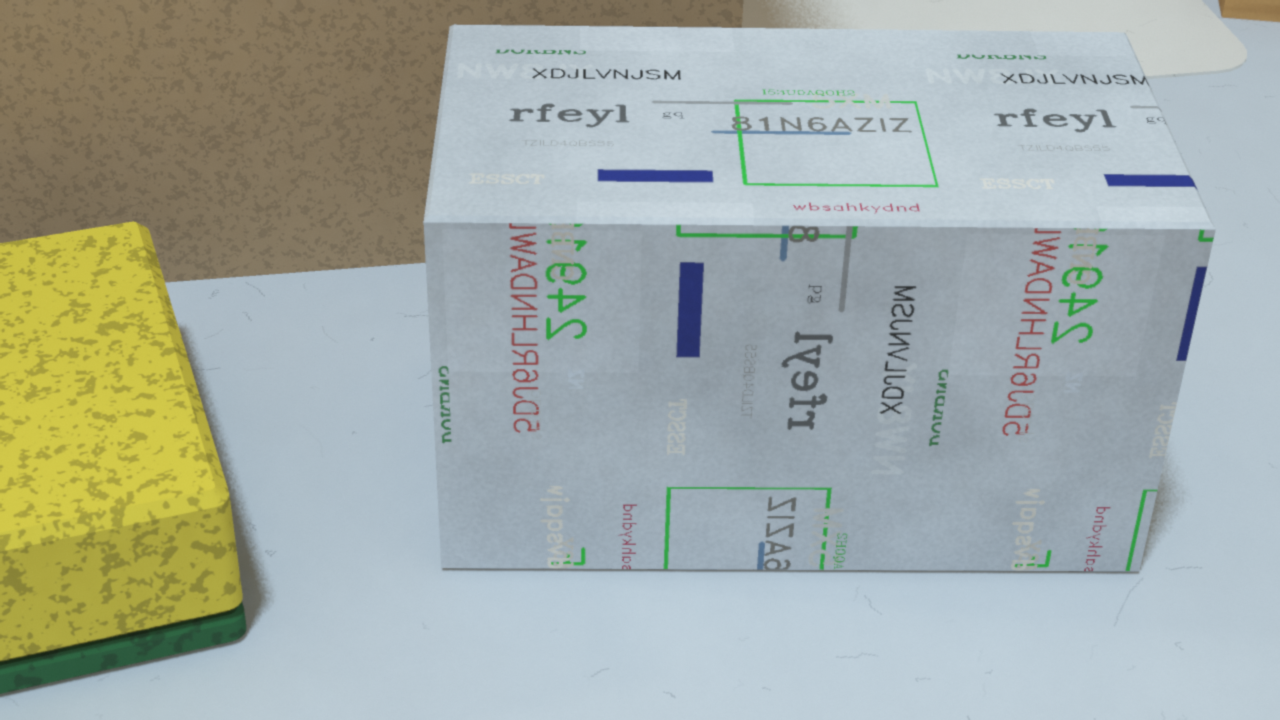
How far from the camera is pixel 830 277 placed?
0.311 m

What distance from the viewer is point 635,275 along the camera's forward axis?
0.310 metres

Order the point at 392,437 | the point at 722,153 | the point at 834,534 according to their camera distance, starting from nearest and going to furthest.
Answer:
the point at 722,153, the point at 834,534, the point at 392,437

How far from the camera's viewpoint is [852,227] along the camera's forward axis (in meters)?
0.306

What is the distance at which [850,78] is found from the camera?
34.2 centimetres

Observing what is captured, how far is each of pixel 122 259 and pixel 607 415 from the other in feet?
0.329

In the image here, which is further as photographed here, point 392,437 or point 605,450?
point 392,437

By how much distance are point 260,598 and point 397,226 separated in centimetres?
10.4

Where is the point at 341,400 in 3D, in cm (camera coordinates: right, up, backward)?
(-5.7, -0.8, -38.4)

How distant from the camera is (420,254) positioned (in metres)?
0.422

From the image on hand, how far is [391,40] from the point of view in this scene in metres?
0.392

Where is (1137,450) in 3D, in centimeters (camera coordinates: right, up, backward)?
(8.2, -1.5, -33.2)

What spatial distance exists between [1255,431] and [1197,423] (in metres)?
0.011

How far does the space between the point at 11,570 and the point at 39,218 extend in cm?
11.5

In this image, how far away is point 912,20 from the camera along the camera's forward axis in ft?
1.697

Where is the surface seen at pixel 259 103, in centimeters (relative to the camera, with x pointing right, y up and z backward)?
(-7.5, 5.0, -39.5)

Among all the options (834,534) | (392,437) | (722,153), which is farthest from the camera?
(392,437)

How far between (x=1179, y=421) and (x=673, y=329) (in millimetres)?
120

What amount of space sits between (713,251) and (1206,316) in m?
0.149

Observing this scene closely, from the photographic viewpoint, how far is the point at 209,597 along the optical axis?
1.059 feet

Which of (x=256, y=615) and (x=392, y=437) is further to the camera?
(x=392, y=437)

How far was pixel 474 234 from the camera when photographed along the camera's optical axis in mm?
306
